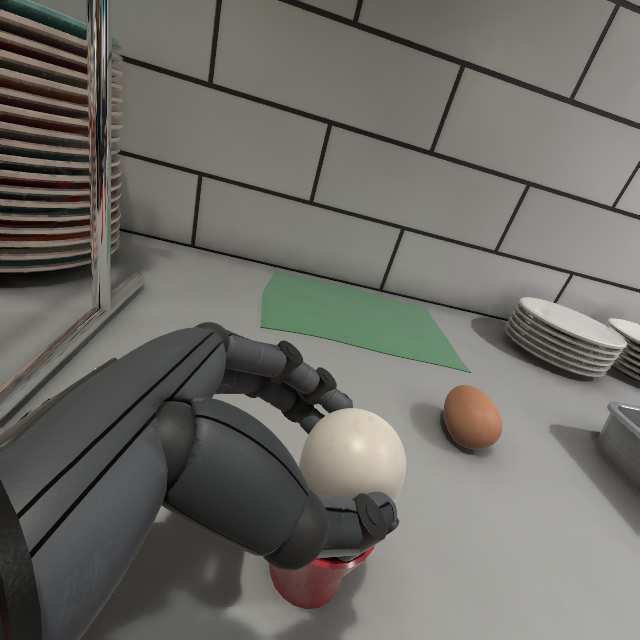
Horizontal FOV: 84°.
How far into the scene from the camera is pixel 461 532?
222 millimetres

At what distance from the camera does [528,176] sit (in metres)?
0.52

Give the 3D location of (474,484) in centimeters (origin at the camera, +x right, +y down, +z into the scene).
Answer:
(11.3, 12.0, 26.1)

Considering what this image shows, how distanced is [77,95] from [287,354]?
314 millimetres

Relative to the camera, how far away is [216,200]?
51.1 cm

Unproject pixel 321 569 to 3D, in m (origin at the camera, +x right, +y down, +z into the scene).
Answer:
(0.001, 0.100, 0.144)

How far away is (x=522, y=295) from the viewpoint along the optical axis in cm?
60.7

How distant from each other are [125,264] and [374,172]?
0.35 m

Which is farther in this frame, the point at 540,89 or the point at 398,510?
the point at 540,89

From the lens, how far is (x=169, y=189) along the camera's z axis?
50.1 cm

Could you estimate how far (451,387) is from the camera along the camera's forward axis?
1.230 ft

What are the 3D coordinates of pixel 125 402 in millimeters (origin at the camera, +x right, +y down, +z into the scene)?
(-38, 16, 70)

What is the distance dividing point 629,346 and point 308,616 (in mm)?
581

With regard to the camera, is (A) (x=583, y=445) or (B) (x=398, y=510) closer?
(B) (x=398, y=510)

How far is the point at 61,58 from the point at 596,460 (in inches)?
22.26

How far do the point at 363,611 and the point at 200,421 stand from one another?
15.7 cm

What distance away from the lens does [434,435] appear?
0.30m

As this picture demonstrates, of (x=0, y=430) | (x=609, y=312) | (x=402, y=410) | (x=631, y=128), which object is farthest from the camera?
(x=609, y=312)

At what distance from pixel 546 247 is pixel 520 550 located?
1.619ft

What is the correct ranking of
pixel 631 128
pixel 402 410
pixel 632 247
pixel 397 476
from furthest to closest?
1. pixel 632 247
2. pixel 631 128
3. pixel 402 410
4. pixel 397 476

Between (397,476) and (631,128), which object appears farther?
(631,128)

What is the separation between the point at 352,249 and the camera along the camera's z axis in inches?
21.82

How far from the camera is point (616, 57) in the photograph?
45.6cm
